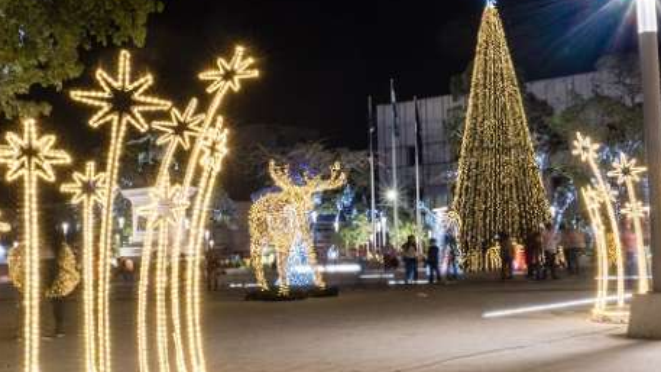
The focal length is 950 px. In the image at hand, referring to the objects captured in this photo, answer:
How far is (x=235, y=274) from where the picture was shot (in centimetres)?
4125

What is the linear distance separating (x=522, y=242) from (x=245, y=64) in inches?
932

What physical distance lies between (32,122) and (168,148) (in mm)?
1010

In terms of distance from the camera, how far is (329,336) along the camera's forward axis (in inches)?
512

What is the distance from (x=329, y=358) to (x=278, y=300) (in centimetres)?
1041

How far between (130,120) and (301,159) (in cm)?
4961

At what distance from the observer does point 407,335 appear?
12.8m

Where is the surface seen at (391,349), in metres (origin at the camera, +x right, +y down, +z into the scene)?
(0.72, 1.93, 11.20)

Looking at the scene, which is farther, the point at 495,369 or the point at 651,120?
the point at 651,120

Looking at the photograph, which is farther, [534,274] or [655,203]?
[534,274]

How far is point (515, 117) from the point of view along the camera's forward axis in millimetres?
28853

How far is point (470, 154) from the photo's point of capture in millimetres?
29597

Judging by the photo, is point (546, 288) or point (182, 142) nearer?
point (182, 142)

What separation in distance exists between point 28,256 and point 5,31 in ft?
22.0

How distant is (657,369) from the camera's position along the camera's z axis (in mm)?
8623

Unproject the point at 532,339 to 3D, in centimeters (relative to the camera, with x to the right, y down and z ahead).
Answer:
(252, 191, 1170)

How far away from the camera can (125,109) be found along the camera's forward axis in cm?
606

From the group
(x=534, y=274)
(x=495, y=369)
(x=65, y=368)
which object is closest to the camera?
(x=495, y=369)

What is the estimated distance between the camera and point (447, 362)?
9830 mm

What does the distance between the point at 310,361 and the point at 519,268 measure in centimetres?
2277

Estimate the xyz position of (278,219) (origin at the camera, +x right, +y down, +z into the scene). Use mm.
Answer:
(-1132, 730, 20956)

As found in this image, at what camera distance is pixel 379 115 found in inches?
2778

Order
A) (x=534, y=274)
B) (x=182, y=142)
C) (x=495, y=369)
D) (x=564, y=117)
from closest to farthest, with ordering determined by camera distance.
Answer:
1. (x=182, y=142)
2. (x=495, y=369)
3. (x=534, y=274)
4. (x=564, y=117)
